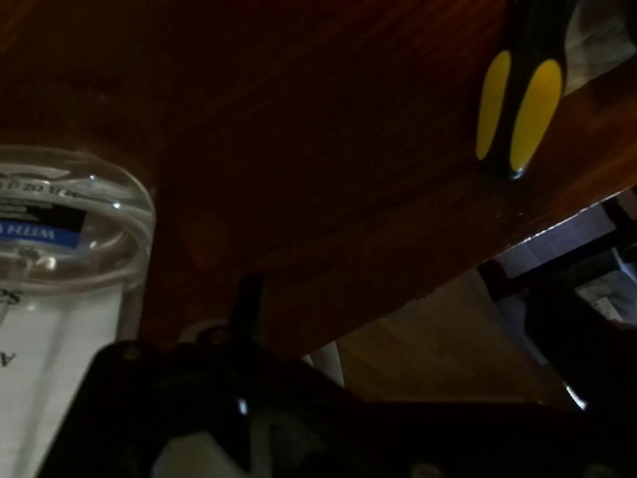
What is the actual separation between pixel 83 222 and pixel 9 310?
0.146ft

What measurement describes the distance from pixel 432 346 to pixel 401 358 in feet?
0.536

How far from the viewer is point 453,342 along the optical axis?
2.314 metres

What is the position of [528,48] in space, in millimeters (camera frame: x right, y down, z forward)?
(76, -70, 181)

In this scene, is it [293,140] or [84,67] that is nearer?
[84,67]

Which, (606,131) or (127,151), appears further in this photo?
(606,131)

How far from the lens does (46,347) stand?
138mm

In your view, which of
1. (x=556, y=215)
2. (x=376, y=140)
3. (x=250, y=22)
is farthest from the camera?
(x=556, y=215)

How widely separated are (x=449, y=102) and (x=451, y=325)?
2.117m

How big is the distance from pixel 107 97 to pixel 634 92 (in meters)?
0.232

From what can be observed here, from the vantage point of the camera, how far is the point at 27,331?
13.7cm

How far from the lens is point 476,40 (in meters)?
0.197

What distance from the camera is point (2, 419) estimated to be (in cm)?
11.9

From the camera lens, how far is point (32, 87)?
0.594 feet

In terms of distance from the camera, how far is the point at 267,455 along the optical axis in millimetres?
99

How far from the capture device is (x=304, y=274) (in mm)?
282

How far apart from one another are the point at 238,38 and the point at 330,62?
3.7 centimetres

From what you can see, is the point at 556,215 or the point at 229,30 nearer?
the point at 229,30

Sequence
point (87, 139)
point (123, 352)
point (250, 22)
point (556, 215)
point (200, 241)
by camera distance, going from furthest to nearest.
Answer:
point (556, 215) > point (200, 241) > point (87, 139) > point (250, 22) > point (123, 352)

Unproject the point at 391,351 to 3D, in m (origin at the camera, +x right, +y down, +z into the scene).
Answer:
(0.338, 0.526, 2.284)

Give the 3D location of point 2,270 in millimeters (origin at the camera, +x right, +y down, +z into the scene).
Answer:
(-98, 10, 148)

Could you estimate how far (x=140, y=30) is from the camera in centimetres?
17.3

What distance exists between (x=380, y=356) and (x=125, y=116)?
2216mm
